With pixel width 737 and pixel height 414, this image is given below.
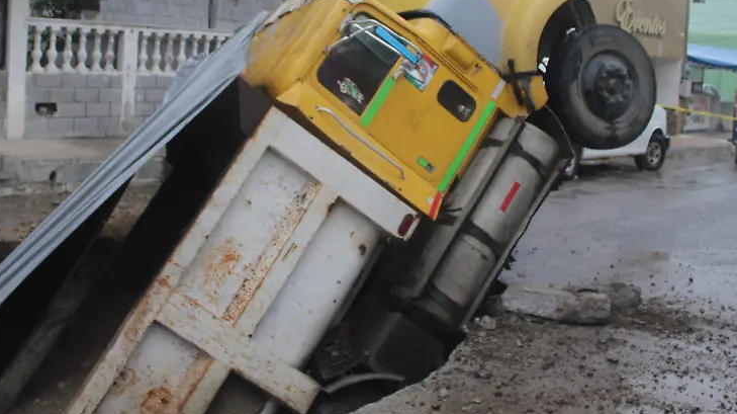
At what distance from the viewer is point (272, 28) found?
6234 millimetres

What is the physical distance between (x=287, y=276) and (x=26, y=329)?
8.14 ft

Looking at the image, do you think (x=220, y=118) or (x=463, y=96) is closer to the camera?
(x=463, y=96)

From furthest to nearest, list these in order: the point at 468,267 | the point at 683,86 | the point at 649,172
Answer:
the point at 683,86 > the point at 649,172 > the point at 468,267

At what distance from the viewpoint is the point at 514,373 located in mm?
5568

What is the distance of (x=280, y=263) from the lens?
5.19 meters

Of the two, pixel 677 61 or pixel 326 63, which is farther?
pixel 677 61

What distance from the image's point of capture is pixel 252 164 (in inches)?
204

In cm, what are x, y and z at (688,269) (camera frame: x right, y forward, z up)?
(285, 939, -55)

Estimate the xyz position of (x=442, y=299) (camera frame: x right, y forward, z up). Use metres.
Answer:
(0.42, 5.97, -0.52)

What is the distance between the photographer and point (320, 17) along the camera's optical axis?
556cm

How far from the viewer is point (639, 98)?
264 inches

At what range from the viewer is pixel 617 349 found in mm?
6196

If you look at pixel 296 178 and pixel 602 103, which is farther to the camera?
pixel 602 103

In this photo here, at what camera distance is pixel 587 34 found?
6.49 metres

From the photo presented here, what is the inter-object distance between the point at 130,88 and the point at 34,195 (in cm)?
349

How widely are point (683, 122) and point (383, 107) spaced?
81.9 ft

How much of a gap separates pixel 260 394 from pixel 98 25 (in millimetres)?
9147

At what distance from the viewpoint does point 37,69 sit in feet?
42.5

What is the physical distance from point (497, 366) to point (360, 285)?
2.82 ft

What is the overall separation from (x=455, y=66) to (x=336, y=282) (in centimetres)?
142

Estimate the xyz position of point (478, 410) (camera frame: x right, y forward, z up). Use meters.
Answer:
(0.53, 5.06, -0.98)

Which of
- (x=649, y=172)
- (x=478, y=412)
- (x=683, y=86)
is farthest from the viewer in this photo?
(x=683, y=86)
